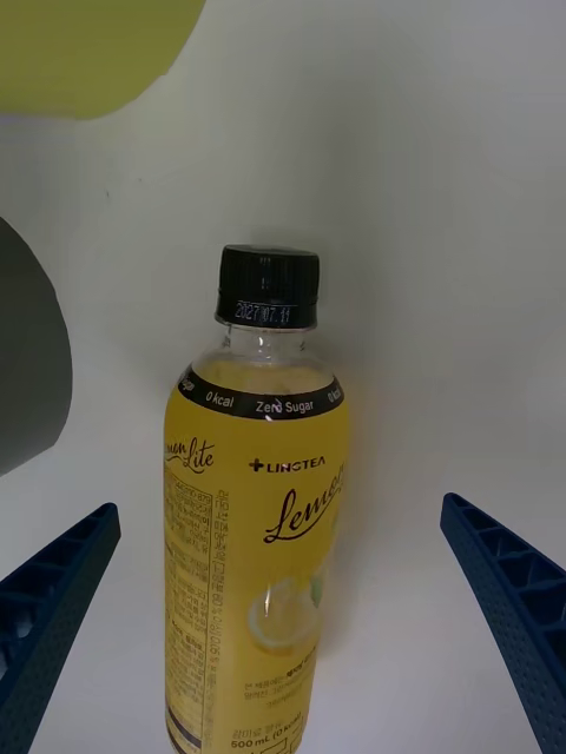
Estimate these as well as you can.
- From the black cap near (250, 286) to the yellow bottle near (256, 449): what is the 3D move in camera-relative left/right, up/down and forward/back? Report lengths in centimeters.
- 0.2 cm right, 4.7 cm down, 0.3 cm back
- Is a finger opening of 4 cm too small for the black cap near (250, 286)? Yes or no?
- no
